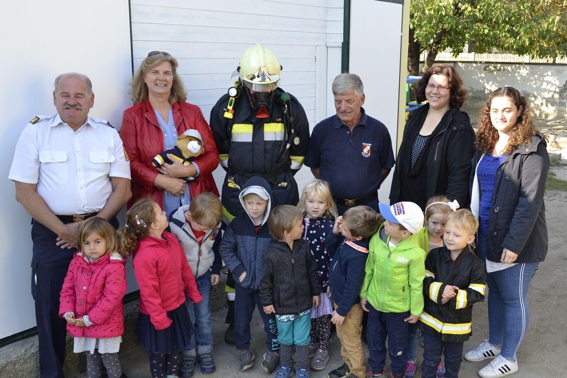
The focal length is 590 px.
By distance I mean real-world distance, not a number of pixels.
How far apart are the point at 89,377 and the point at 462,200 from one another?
2583mm

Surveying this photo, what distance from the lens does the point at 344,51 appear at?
6017 millimetres

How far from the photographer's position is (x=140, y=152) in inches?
157

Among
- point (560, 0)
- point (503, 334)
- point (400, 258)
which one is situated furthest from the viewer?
point (560, 0)

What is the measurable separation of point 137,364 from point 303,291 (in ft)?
4.40

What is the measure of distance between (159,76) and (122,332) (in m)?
1.64

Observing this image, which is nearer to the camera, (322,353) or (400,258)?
(400,258)

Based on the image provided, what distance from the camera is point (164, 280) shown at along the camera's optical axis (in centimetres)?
357

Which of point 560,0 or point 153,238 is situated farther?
point 560,0

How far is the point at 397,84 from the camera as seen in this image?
6.94m

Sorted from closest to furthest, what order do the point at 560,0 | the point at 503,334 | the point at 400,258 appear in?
the point at 400,258 < the point at 503,334 < the point at 560,0

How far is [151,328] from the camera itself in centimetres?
364

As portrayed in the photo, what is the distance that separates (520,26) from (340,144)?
31.3 feet

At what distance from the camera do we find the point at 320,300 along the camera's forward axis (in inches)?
154

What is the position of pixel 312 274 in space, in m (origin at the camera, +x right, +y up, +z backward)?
(0.19, -0.54, -3.76)

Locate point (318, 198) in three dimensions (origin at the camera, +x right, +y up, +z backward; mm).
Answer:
(223, -64, -3800)

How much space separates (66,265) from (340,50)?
3535 mm

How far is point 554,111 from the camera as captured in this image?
16086mm

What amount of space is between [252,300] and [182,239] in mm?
633

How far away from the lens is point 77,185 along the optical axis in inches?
139

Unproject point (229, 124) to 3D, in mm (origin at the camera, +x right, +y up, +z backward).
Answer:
(-362, 439, -4069)

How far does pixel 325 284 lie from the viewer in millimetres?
3917

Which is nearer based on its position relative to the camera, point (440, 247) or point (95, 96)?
point (440, 247)
